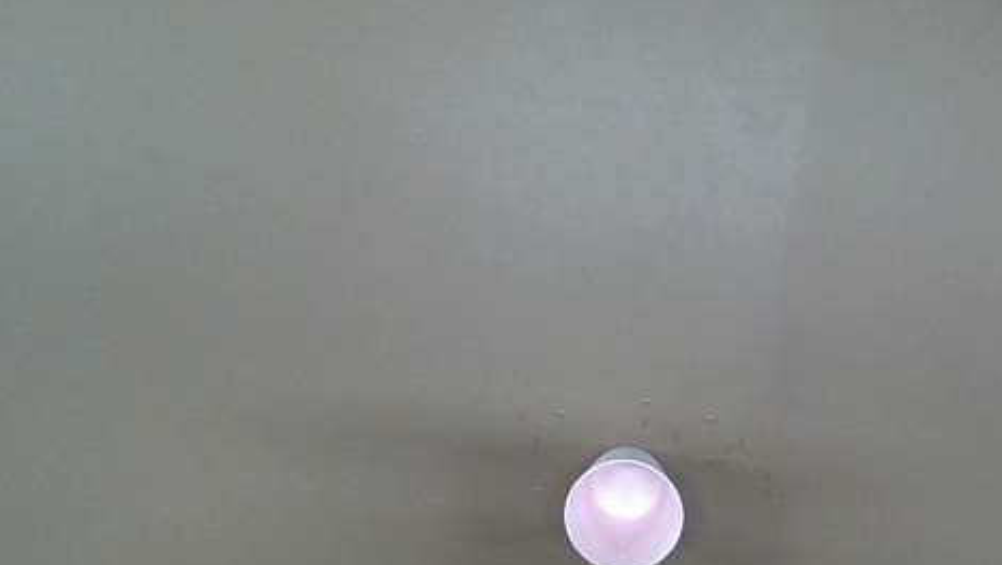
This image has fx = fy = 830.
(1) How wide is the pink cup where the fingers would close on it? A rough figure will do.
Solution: about 3 in
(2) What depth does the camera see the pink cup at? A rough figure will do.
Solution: about 24 in
